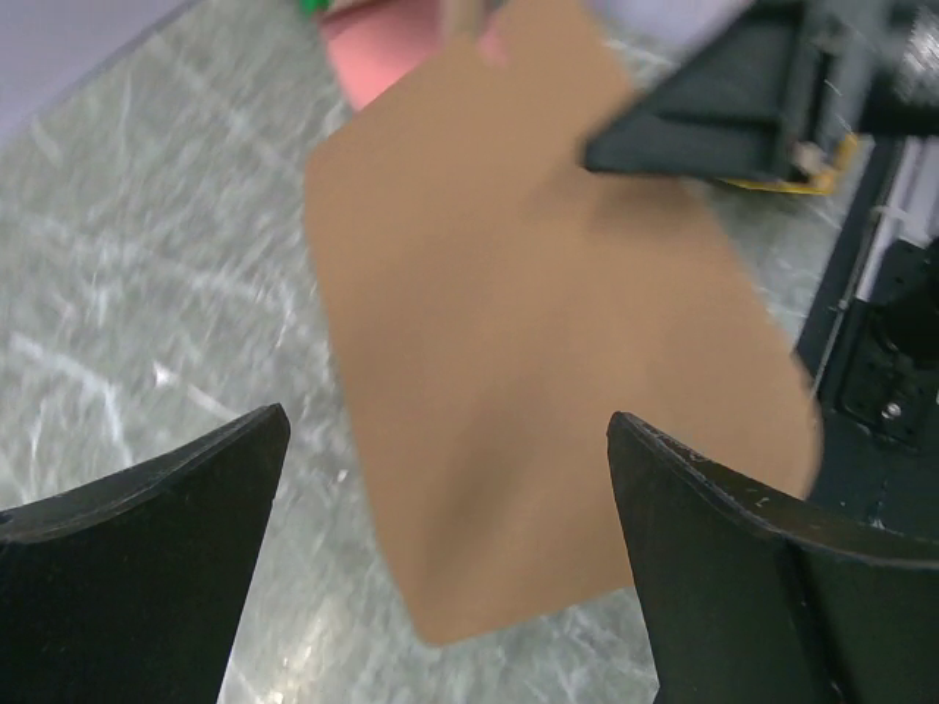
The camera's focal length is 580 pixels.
**Is 40 cm more than the distance from the fingertips to the cardboard at (517, 297)? Yes or no?**
Yes

